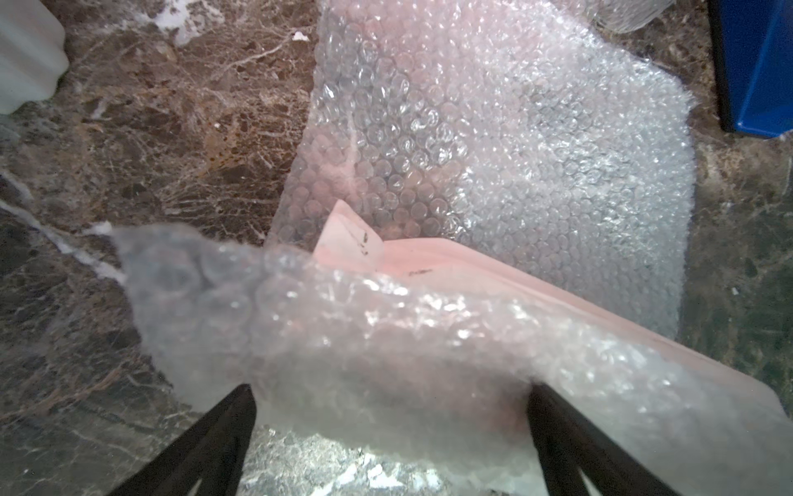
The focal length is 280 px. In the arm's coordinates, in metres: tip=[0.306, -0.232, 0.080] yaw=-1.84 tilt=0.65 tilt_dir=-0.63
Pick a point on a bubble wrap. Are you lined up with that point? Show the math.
Bubble wrap: at (497, 135)
Spot straight below the gripper: (360, 352)
Gap right in the picture: about 0.089 m
Gap up in the picture: about 0.128 m
Picture right, in the arm's axes = (cos(yaw), sin(yaw)) = (cos(-1.84), sin(-1.84)) = (-0.266, -0.964)
Picture up, in the arm's axes = (-sin(yaw), cos(yaw)) = (0.964, -0.266)
Move = gap right * picture right + gap up * picture up = 0.089 * (-0.266, -0.964) + 0.128 * (0.964, -0.266) = (0.100, -0.120) m
New position = tip + move = (0.306, -0.232) + (0.100, -0.120) = (0.406, -0.352) m
Length of the move = sqrt(0.100^2 + (-0.120)^2) = 0.156 m
Lined up (within 0.02 m)? 0.156 >= 0.02, so no
